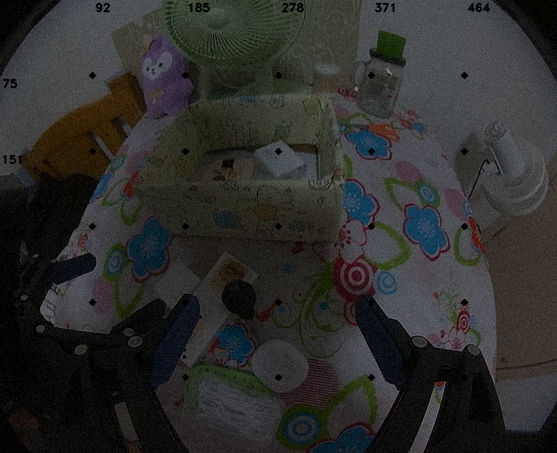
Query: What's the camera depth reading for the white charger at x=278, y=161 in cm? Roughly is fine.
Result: Roughly 25 cm.
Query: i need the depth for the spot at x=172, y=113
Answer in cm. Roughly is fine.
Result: About 39 cm from the camera.
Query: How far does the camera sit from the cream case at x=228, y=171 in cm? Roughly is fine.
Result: It's roughly 27 cm from the lens.
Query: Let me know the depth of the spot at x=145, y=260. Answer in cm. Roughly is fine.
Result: About 24 cm from the camera.
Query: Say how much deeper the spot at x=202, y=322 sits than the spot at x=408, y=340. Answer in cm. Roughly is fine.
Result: 12 cm more distance.
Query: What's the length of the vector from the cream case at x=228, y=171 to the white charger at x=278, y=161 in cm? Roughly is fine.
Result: 7 cm
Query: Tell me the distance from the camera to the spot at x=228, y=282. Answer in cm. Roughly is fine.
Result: The camera is 20 cm from the spot at x=228, y=282.
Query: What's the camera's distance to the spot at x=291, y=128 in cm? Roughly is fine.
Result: Depth: 26 cm.
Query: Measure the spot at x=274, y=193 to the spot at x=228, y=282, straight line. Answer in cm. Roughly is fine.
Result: Roughly 10 cm in a straight line.
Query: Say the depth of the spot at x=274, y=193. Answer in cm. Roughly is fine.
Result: About 16 cm.
